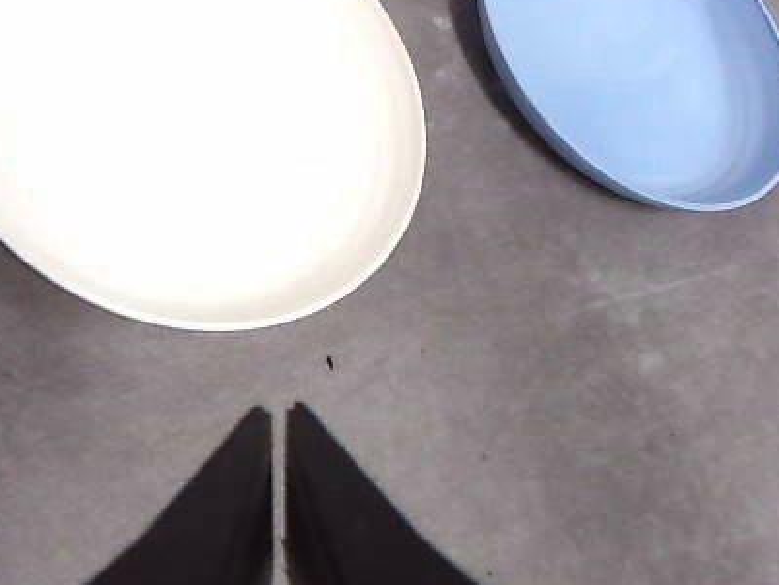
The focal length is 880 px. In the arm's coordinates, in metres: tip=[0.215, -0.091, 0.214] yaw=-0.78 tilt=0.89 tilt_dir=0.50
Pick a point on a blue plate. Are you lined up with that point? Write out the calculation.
Blue plate: pixel (638, 37)
Where the gripper would land if it went straight down: (87, 580)
Offset right in the image ≈ 0.273 m
Offset up in the image ≈ 0.284 m
Image right, in the arm's axes = (cos(yaw), sin(yaw)) = (cos(-0.78), sin(-0.78)) = (0.711, -0.703)
Image up, in the arm's axes = (-sin(yaw), cos(yaw)) = (0.703, 0.711)
Move = offset right * image right + offset up * image up = 0.273 * (0.711, -0.703) + 0.284 * (0.703, 0.711) = (0.394, 0.010) m
Goal = tip + move = (0.215, -0.091) + (0.394, 0.010) = (0.609, -0.081) m
Distance to move = sqrt(0.394^2 + 0.010^2) = 0.394 m
Lined up (within 0.02 m)? 0.394 >= 0.02, so no
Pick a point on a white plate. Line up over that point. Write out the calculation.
White plate: pixel (171, 93)
Where the gripper would land if it went straight down: (87, 580)
Offset right in the image ≈ 0.015 m
Offset up in the image ≈ 0.188 m
Image right, in the arm's axes = (cos(yaw), sin(yaw)) = (cos(-0.78), sin(-0.78)) = (0.711, -0.703)
Image up, in the arm's axes = (-sin(yaw), cos(yaw)) = (0.703, 0.711)
Move = offset right * image right + offset up * image up = 0.015 * (0.711, -0.703) + 0.188 * (0.703, 0.711) = (0.143, 0.123) m
Goal = tip + move = (0.215, -0.091) + (0.143, 0.123) = (0.358, 0.032) m
Distance to move = sqrt(0.143^2 + 0.123^2) = 0.189 m
Lined up before moving (within 0.02 m)? 0.189 >= 0.02, so no
